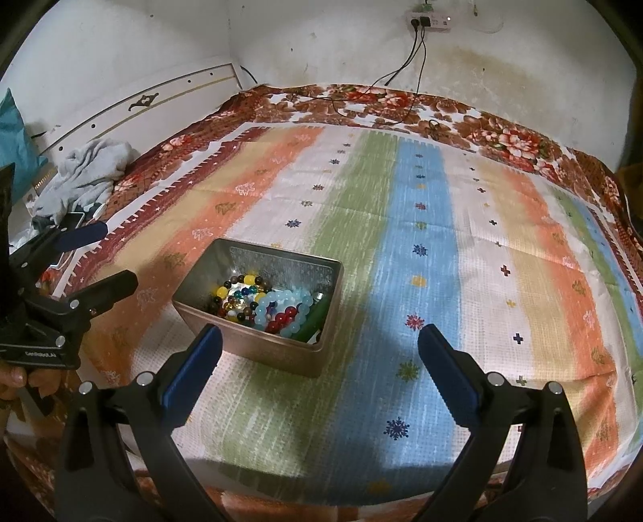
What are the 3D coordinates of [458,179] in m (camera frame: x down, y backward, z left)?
(-0.180, -0.473, -0.306)

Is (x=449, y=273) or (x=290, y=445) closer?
(x=290, y=445)

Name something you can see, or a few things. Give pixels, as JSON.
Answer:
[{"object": "pale blue bead bracelet", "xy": [281, 307]}, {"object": "green bangle", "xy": [316, 321]}]

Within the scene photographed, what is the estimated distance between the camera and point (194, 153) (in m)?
0.608

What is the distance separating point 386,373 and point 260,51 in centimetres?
142.2

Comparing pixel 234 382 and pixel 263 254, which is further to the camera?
pixel 263 254

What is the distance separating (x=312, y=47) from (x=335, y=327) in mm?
1212

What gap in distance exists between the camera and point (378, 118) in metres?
0.747

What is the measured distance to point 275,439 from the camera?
16.8cm

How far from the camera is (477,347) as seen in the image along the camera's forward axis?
0.220 metres

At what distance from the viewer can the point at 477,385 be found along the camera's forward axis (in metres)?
0.062

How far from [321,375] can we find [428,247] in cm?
22.9

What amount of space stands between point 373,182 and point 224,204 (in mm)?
281

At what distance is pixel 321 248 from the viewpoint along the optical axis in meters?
0.332

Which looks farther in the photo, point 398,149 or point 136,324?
point 398,149

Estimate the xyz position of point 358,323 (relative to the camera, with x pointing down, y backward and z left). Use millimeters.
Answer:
(68, -253, -39)

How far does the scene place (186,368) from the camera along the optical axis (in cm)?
7.3

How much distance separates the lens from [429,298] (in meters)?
0.271
